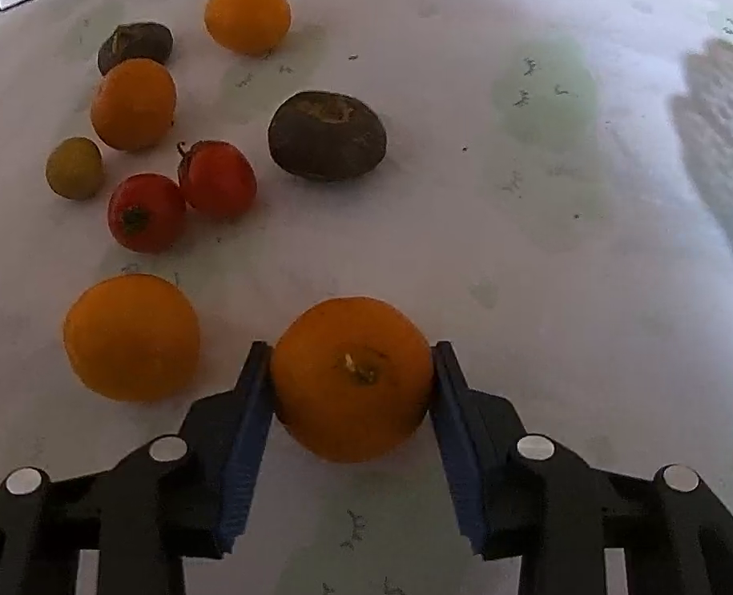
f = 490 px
[INFO] estimated depth of pixel (466, 331): 0.14 m
[INFO] depth reading for pixel (413, 266): 0.15 m
[INFO] depth at pixel (503, 99): 0.18 m
[INFO] lens-to-pixel (367, 45) distance: 0.20 m
[INFO] point-to-point distance pixel (413, 266)–pixel (721, 291): 0.11 m
[INFO] farther of pixel (721, 291) and pixel (598, 90): pixel (598, 90)
[INFO] camera-to-pixel (392, 164) distance: 0.17 m
